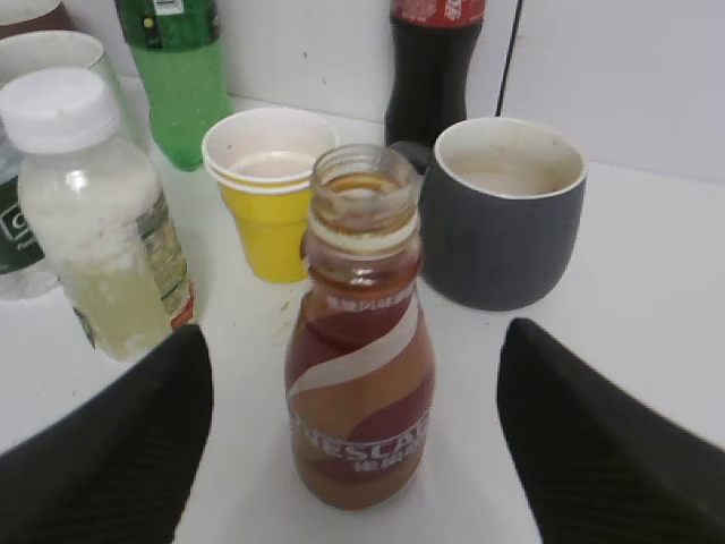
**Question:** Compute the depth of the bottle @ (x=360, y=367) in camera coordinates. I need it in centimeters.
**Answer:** The bottle @ (x=360, y=367) sits about 17.0 centimeters away.

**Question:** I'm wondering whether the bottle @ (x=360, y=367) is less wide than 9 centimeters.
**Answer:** yes

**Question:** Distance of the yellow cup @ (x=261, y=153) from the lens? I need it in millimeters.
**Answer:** Approximately 321 millimeters.

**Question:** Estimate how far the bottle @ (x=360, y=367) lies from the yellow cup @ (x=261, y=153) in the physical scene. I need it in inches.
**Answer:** About 7.4 inches.

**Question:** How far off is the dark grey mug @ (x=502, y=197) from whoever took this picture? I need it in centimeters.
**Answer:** 25.7 centimeters, roughly.

